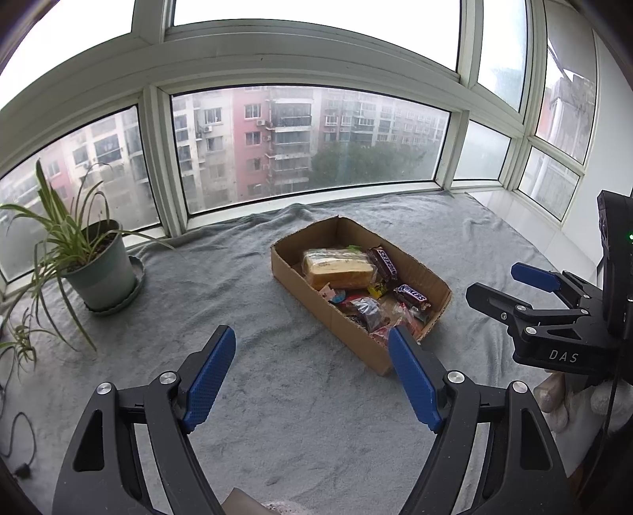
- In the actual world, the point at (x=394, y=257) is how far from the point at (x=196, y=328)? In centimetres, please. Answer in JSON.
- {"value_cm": 34.1}
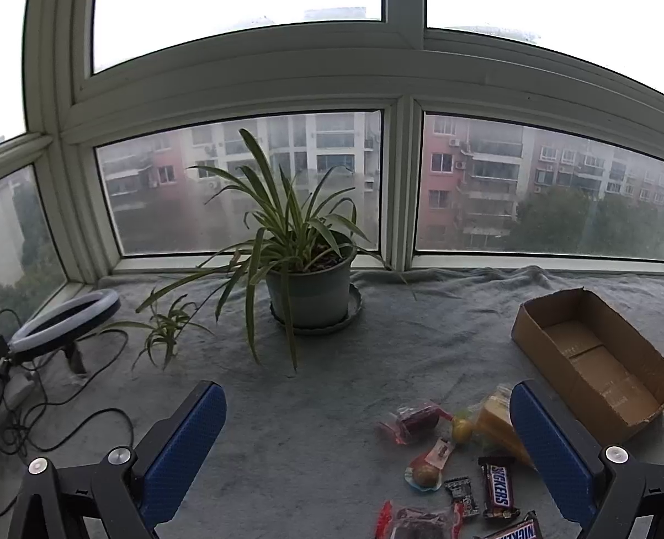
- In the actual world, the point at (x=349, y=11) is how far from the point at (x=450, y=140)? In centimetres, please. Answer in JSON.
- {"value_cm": 29.0}
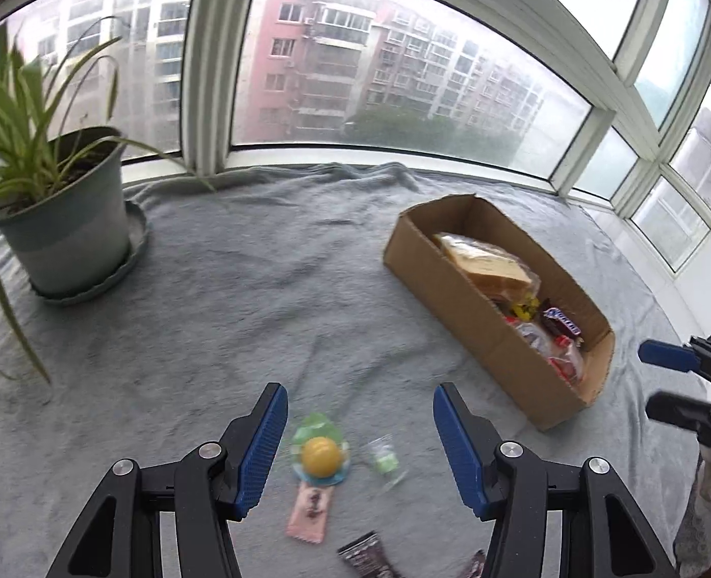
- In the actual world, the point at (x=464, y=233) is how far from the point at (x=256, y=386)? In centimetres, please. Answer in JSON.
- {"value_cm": 33.2}
